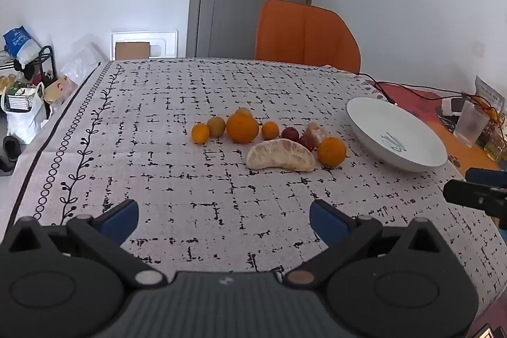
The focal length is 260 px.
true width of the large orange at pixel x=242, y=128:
42 mm.
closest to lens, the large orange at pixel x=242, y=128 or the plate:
The large orange.
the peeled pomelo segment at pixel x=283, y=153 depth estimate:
312 mm.
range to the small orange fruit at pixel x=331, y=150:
310 mm.
